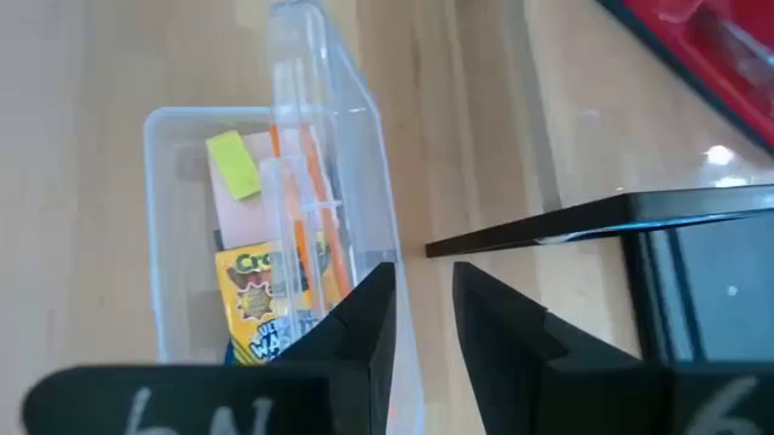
**Estimate the distance from the camera to the tiny yellow block.**
around 0.260 meters

**What's the grasp width for the tiny yellow block?**
around 0.023 meters

**how long the tiny yellow block in real life**
around 0.046 meters

